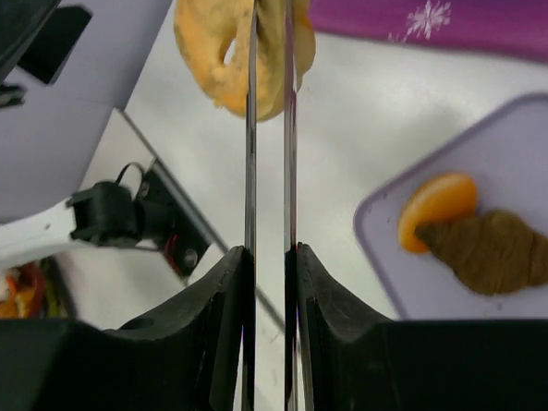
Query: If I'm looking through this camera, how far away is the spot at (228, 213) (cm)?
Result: About 51.2 centimeters.
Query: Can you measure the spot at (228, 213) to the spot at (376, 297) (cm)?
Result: About 23.2 centimeters.
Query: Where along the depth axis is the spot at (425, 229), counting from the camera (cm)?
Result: About 30.1 centimeters.
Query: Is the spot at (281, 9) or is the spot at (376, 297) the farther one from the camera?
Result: The spot at (376, 297).
